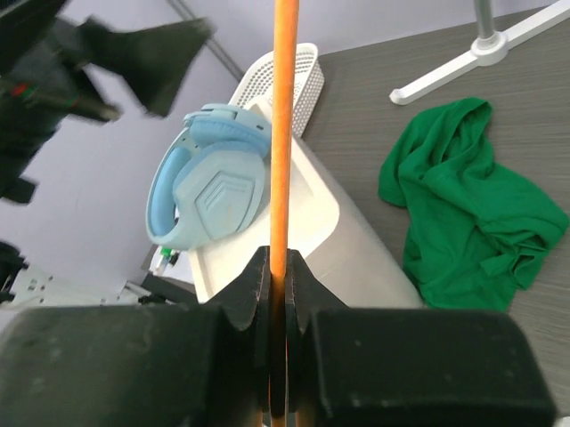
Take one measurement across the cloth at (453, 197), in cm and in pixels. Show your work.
True span: about 30.8 cm
Edge pixels: (406, 129), (517, 289)
Apparent span = sqrt((517 - 406)^2 + (289 - 129)^2) = 195 px
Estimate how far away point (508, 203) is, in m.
0.434
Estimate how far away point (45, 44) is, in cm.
20.2
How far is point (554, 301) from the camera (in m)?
0.419
